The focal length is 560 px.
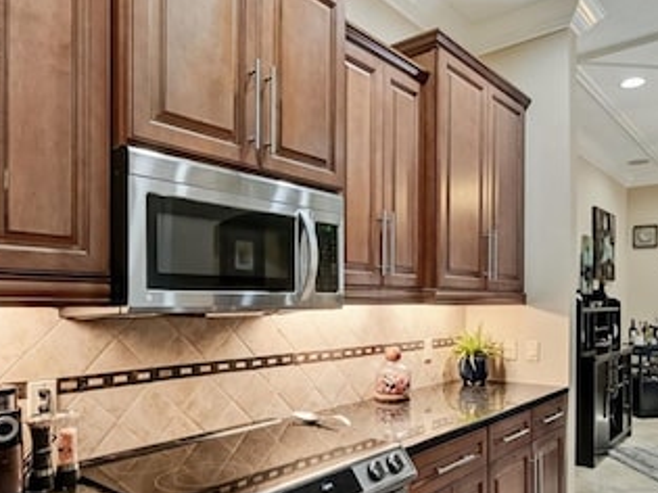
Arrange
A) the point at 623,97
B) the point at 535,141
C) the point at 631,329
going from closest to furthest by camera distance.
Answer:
the point at 535,141 → the point at 623,97 → the point at 631,329

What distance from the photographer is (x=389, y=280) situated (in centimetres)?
235

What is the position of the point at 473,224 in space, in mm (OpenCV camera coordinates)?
(729, -99, 2757)

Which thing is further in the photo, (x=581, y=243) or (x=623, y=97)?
(x=581, y=243)

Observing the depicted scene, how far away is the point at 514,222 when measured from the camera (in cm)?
311

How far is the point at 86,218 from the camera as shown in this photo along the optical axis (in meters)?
1.41

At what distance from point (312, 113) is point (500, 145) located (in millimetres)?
1460

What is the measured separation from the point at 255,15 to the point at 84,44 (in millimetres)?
544

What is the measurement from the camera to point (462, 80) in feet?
9.05

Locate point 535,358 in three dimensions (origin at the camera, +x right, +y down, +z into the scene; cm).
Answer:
(120, 65, 308)

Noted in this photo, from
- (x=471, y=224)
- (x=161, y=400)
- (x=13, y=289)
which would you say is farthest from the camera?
(x=471, y=224)

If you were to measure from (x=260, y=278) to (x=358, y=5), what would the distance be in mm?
1770

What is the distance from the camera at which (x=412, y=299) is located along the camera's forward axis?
8.12 feet

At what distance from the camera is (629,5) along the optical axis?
3.17 metres

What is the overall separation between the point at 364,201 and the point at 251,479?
47.9 inches

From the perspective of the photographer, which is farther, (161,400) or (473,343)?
(473,343)

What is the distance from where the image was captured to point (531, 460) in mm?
2540

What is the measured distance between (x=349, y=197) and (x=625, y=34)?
2448 mm

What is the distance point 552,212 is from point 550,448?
1.31 m

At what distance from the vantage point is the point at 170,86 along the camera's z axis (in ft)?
5.12

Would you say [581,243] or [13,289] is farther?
[581,243]

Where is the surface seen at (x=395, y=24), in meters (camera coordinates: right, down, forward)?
(0.37, -1.17, 3.10)

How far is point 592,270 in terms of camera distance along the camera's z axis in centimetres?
575
